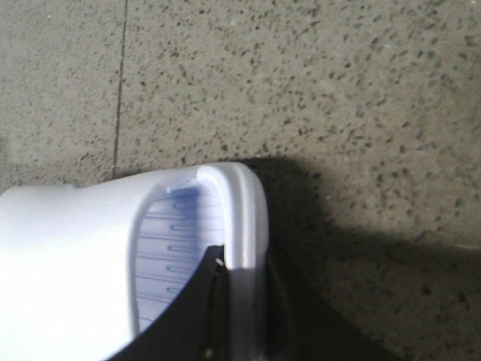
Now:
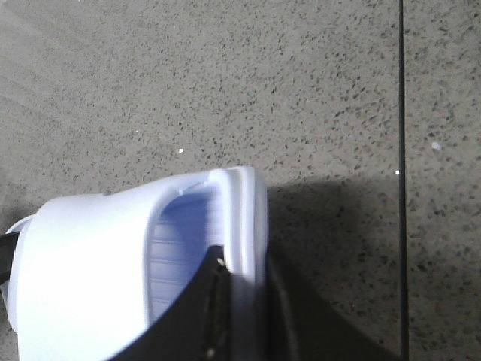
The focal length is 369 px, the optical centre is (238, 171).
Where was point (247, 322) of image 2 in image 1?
moved
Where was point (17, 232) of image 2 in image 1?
out of view
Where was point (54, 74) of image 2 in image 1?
out of view
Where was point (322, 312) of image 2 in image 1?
on the gripper
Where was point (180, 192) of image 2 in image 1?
moved
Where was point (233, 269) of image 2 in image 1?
moved
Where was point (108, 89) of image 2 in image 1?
out of view
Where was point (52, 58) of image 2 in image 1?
out of view
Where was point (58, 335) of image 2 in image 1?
out of view
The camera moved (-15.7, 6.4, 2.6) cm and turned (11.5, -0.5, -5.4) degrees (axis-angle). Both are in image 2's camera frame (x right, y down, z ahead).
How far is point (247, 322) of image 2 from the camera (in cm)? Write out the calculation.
Same point in image 1: it moved, so can't triangulate
Depth ≈ 9.6 cm
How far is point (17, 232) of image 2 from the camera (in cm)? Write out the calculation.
Same point in image 1: out of view, so can't triangulate
Depth ≈ 25.4 cm
